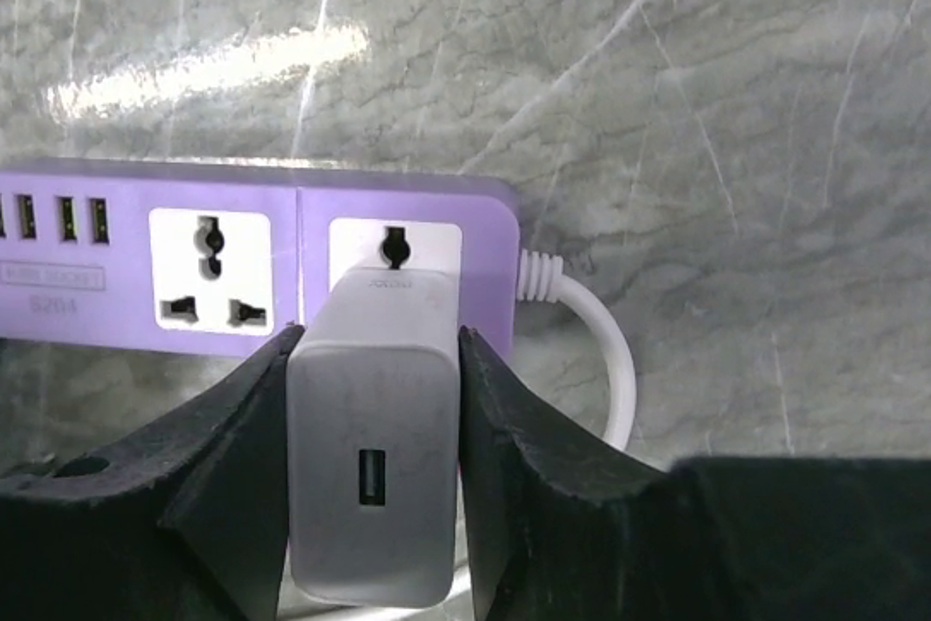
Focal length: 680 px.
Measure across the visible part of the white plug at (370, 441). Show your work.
Physical span ≈ 7.2 cm
Edges: (366, 603), (376, 268)
Span in the image = sqrt((376 - 366)^2 + (603 - 268)^2) = 335 px
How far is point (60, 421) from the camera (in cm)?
23.7
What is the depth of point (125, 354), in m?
0.226
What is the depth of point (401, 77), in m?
0.190
